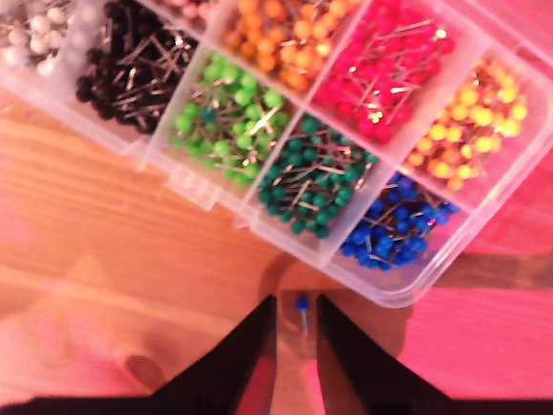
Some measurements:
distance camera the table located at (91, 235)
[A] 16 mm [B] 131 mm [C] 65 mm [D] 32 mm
[B]
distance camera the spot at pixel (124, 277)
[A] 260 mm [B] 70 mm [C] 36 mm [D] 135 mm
[D]
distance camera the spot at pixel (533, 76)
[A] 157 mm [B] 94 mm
[B]
